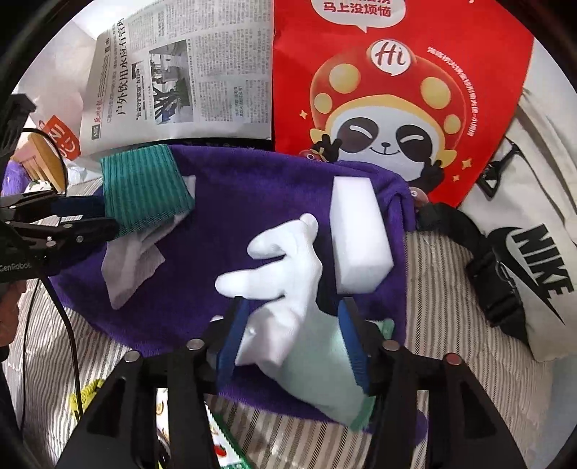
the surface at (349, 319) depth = 9.5 centimetres.
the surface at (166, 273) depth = 17.1 centimetres.
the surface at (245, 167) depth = 22.5 centimetres.
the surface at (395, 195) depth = 18.5 centimetres.
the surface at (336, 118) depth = 17.8 centimetres.
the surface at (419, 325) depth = 15.8 centimetres.
